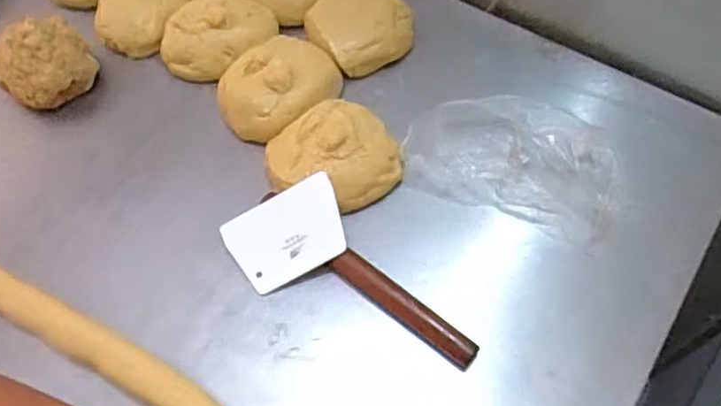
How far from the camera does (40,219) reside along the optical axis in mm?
680

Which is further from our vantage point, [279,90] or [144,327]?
[279,90]

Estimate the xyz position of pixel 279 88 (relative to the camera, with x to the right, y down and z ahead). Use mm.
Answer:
(-94, -135, 712)

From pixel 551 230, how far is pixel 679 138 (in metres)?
0.213

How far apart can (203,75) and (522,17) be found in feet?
1.401

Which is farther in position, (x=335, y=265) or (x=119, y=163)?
(x=119, y=163)

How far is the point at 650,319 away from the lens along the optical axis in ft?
2.024

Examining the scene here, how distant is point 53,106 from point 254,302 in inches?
14.74

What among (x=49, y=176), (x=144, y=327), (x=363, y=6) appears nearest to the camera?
(x=144, y=327)

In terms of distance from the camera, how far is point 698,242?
0.672m

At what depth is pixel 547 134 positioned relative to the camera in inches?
26.21

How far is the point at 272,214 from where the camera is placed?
0.659 meters

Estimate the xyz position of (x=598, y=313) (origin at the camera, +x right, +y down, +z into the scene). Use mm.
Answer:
(243, 113, 626)

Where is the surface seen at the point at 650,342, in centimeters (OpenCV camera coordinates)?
(28.6, 13.8, 60.5)

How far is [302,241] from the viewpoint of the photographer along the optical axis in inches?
25.33

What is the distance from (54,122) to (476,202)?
0.524m

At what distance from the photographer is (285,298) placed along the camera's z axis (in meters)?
0.637

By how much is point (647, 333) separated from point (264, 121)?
47.0 centimetres

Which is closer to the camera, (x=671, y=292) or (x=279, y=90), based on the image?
(x=671, y=292)

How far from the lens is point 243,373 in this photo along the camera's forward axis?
1.981 ft

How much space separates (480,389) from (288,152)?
1.057 feet

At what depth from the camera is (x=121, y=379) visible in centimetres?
57.8

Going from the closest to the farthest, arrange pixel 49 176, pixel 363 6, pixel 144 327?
pixel 144 327, pixel 49 176, pixel 363 6
